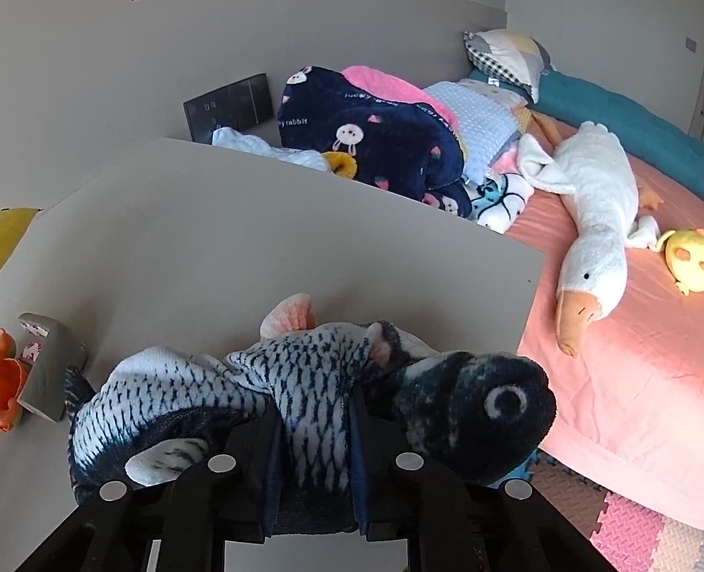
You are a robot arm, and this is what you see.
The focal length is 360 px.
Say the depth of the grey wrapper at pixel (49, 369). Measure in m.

0.145

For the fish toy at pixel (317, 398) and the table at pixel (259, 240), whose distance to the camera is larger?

table

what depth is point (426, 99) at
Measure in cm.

53.2

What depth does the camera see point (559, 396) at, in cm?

65.3

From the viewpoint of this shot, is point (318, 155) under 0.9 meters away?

Yes

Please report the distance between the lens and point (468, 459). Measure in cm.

9.5

